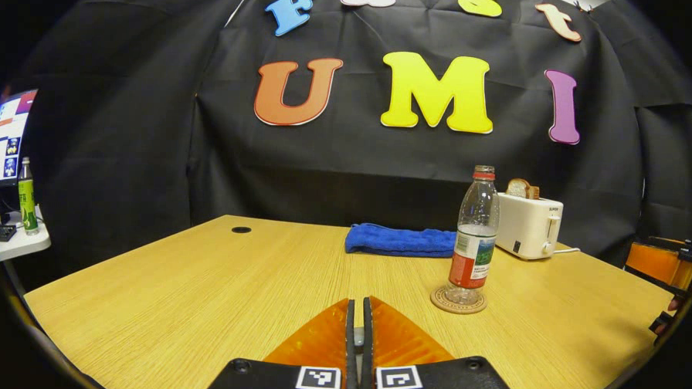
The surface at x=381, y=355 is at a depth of 85 mm.
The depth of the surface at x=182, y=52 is 664 mm.
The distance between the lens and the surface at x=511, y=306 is 267 mm.
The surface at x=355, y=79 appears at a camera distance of 717 mm.
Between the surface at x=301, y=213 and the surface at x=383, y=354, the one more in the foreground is the surface at x=383, y=354.
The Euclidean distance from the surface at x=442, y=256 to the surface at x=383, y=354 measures 459 mm.
